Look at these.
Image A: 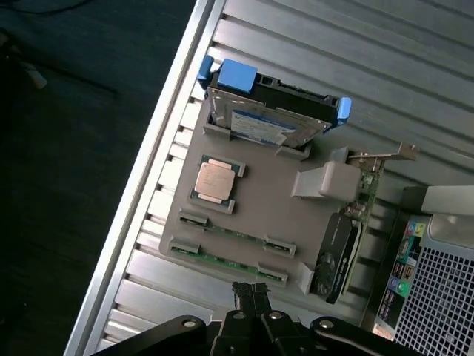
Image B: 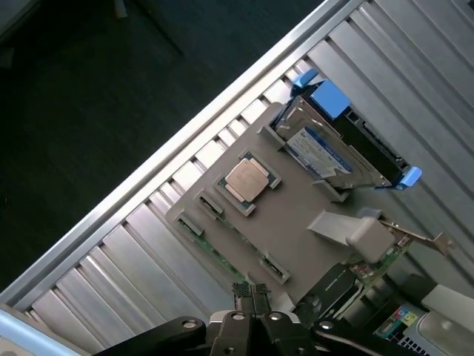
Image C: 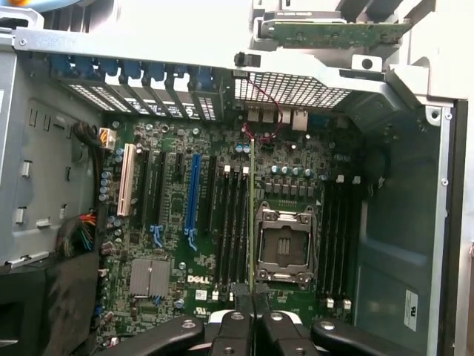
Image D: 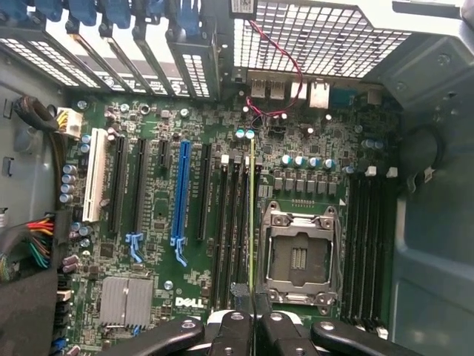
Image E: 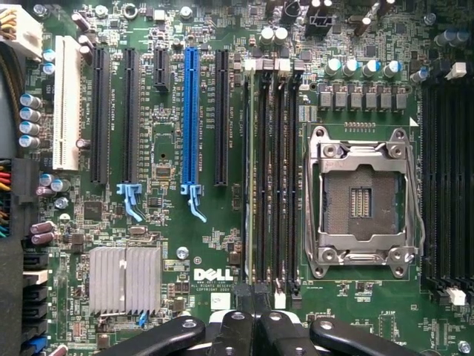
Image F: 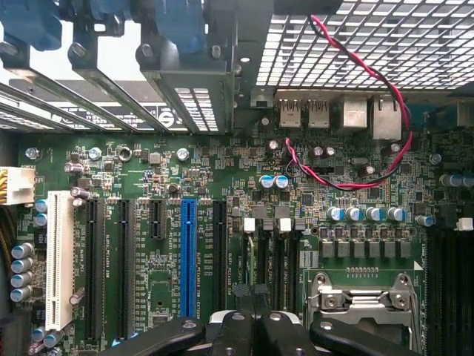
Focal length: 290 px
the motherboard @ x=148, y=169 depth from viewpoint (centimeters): 19.6
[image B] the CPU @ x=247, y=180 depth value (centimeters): 35.4
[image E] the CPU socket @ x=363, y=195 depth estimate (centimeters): 20.0
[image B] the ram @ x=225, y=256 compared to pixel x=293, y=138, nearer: pixel x=293, y=138
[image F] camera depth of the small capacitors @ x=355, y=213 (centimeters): 18.9
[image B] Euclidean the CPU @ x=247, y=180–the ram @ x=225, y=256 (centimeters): 9.8
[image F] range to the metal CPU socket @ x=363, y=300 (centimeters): 19.1
